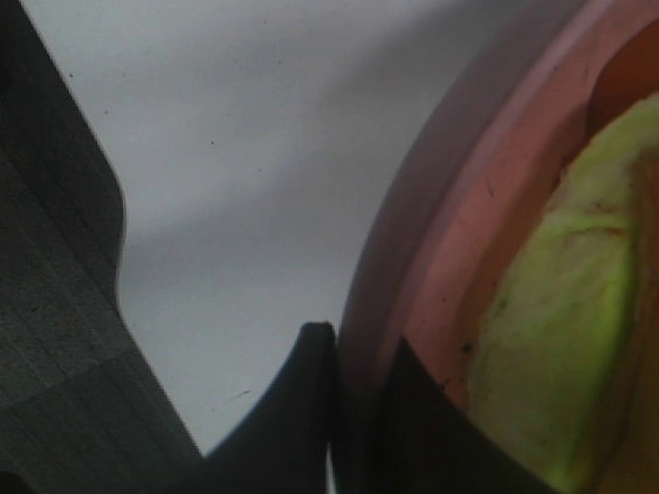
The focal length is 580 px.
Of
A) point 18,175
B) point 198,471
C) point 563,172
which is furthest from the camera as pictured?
point 18,175

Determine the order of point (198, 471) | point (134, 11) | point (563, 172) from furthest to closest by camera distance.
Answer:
point (134, 11) > point (563, 172) > point (198, 471)

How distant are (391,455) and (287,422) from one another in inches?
0.57

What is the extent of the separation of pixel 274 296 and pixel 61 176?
81.1 cm

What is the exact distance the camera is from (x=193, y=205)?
237 millimetres

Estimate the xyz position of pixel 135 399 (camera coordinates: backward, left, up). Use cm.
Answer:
(-120.2, 38.5, -30.2)

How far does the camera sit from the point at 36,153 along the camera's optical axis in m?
0.926

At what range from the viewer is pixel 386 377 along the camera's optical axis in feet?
0.308

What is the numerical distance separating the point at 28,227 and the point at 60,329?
20.8 cm

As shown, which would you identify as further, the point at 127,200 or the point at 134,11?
the point at 127,200

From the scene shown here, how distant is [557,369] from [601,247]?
27 millimetres

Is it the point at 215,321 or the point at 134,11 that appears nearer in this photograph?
the point at 134,11

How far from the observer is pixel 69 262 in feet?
3.380

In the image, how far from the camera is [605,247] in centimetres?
11.6

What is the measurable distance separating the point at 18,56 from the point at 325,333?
3.013ft

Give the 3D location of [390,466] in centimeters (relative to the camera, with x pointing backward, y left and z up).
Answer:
(-7.9, -0.8, -2.9)

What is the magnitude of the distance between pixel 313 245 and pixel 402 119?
67 millimetres

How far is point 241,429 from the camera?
0.080 meters

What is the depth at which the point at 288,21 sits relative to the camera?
0.704 feet

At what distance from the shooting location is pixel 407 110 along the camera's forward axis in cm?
24.5

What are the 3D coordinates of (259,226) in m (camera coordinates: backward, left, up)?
(-0.249, 0.030, 0.009)

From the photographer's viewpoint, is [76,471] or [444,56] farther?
[76,471]

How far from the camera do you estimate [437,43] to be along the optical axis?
0.236 metres
